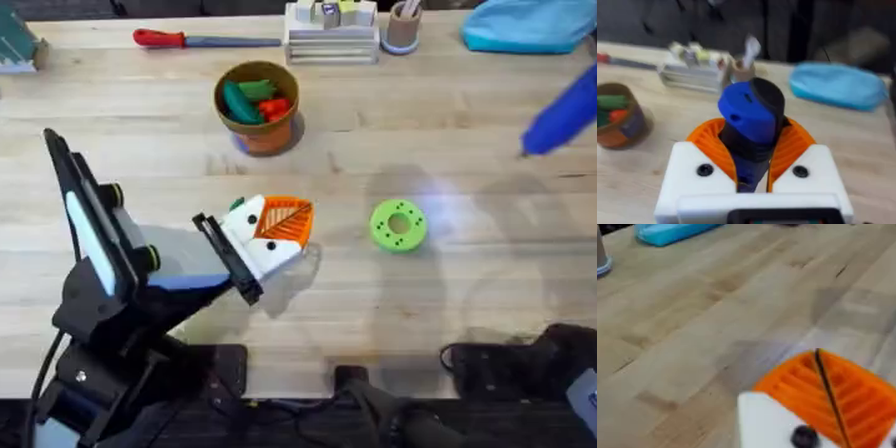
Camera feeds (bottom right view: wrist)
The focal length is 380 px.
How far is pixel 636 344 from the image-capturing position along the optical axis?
0.461 meters

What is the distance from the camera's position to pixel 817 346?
49.1cm

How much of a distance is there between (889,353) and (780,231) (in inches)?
15.98

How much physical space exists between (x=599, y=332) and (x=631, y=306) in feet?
0.235

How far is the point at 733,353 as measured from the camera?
0.462 meters

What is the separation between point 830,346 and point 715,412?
0.186 metres

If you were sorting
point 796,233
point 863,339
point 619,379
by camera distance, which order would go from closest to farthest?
point 619,379 < point 863,339 < point 796,233

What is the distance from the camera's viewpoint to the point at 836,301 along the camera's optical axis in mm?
586

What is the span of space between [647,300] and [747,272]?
179 millimetres

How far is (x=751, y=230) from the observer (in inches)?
31.31

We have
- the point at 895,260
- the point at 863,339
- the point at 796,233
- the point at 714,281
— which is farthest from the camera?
the point at 796,233

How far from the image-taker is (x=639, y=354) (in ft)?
1.466

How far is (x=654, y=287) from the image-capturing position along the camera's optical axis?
577mm

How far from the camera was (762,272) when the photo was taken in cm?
64.3

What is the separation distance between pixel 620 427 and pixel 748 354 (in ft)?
0.577

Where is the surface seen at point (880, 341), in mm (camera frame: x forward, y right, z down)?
(510, 173, 7)

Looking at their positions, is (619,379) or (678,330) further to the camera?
(678,330)

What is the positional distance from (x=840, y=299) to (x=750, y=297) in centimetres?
13.8

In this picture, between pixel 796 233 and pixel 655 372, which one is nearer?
pixel 655 372

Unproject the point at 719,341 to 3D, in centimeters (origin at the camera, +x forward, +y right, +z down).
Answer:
(48.1, -3.4, 0.7)

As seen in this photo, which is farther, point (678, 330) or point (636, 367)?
point (678, 330)

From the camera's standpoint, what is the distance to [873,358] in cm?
47.8

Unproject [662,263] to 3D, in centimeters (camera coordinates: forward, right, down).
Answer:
(64.5, -14.2, -12.3)
